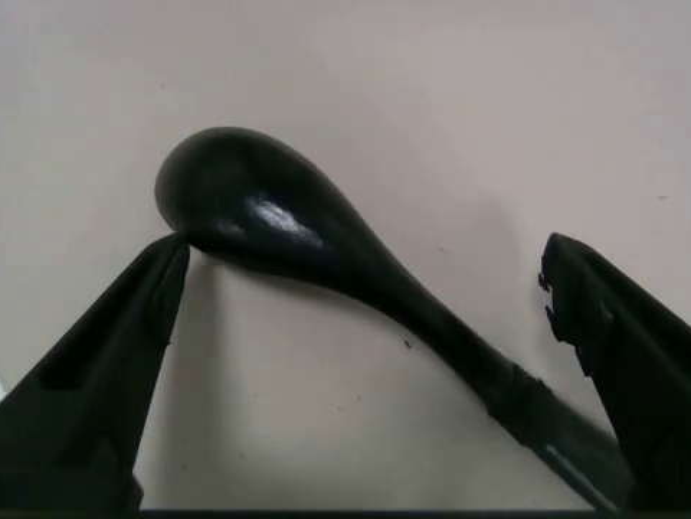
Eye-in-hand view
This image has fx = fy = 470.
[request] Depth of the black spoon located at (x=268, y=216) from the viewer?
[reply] 11.0 centimeters
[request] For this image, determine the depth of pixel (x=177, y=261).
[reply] 10.9 centimeters
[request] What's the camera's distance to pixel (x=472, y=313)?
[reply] 14.1 centimeters
